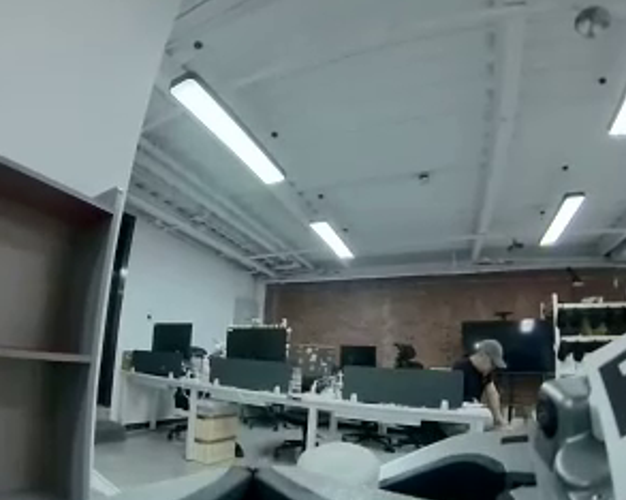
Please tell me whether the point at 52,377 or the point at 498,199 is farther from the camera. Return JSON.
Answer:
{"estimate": "point at 498,199"}
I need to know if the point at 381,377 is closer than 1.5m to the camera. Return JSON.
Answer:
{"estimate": false}
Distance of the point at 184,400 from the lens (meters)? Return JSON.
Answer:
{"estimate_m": 3.39}
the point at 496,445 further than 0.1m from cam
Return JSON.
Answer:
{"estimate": true}
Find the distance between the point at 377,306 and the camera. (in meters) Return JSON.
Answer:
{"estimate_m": 5.13}
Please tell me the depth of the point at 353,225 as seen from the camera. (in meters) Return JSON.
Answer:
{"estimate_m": 4.54}
